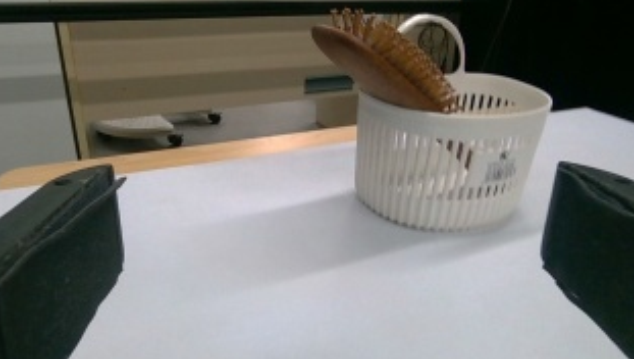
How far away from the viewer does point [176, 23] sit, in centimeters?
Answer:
133.7 cm.
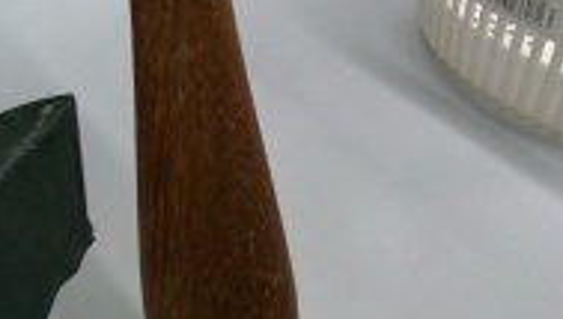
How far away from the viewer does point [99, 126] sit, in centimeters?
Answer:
25.2 cm.
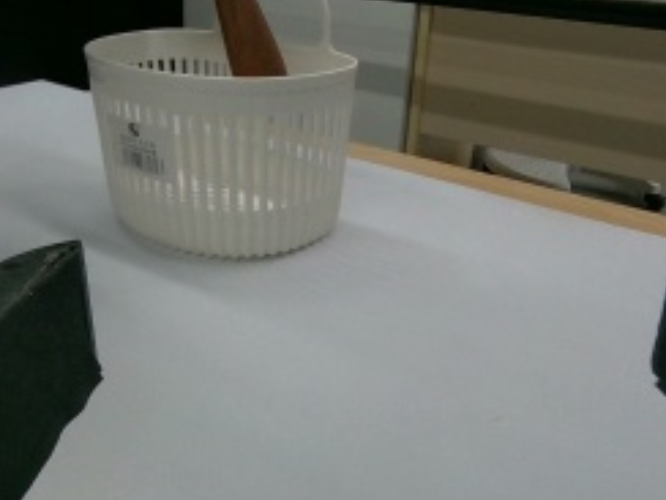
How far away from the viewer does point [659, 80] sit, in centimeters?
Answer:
124.4 cm.
